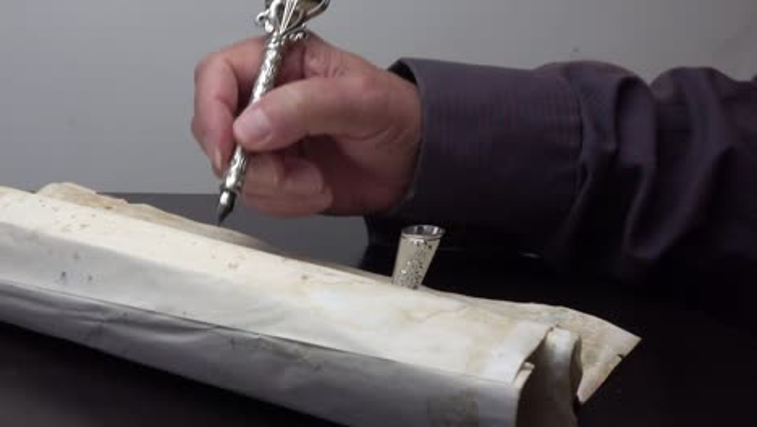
<question>how long the small metal cup is? Roughly is fine.</question>
<answer>approximately 30 mm</answer>
<question>Say how far the decorative pen handle near (x=256, y=96) is from the small metal cup near (x=416, y=254). Roughly is fine.</question>
<answer>approximately 146 mm</answer>
